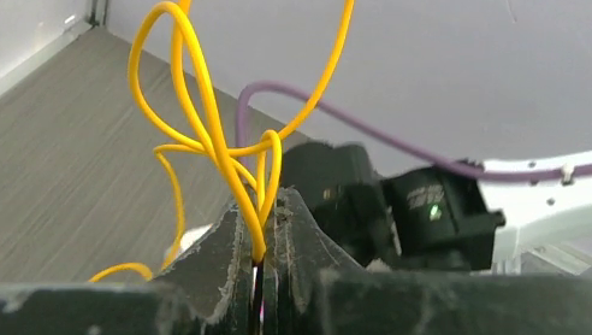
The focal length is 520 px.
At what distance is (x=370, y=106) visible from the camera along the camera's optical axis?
33.64 inches

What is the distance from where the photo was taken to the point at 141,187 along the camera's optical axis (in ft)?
2.250

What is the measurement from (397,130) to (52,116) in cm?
53.3

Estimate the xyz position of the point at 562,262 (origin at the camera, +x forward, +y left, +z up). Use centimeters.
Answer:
(89.3, -44.3, -15.6)

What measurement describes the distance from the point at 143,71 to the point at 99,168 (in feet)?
0.689

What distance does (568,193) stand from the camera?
1.233 feet

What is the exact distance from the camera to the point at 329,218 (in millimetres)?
347

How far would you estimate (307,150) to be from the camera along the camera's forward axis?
1.198ft

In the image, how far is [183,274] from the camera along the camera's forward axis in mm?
83

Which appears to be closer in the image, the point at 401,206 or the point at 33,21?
the point at 401,206

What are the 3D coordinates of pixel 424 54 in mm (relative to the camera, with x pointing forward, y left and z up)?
(768, -189, 167)

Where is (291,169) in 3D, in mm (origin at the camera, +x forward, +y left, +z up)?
(359, 3, -1)

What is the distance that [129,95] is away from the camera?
0.776 m

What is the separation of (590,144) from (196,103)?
604mm

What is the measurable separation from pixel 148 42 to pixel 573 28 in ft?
2.141

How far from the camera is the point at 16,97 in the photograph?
0.700m

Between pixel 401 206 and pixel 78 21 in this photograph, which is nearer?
pixel 401 206

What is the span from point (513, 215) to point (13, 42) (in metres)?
0.685

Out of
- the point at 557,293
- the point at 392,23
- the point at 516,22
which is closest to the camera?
the point at 557,293

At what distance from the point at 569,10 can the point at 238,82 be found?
510 mm

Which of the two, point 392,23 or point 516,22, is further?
point 392,23

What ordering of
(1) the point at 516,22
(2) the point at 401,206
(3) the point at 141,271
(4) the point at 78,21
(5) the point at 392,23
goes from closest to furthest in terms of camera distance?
1. (2) the point at 401,206
2. (3) the point at 141,271
3. (1) the point at 516,22
4. (5) the point at 392,23
5. (4) the point at 78,21

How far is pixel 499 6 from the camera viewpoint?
0.693m
